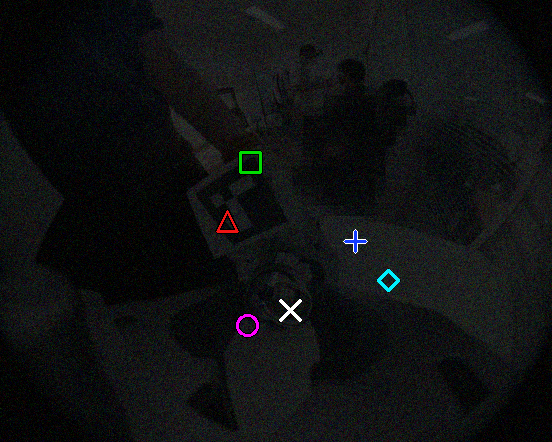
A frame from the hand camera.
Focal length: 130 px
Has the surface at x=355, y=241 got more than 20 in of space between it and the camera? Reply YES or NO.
NO
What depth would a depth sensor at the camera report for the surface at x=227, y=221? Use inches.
3.7 in
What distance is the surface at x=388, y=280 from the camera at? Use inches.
7.1 in
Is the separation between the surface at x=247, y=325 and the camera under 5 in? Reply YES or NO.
NO
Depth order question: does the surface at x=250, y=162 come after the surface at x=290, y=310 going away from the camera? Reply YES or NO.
NO
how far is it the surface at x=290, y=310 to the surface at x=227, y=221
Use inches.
3.6 in
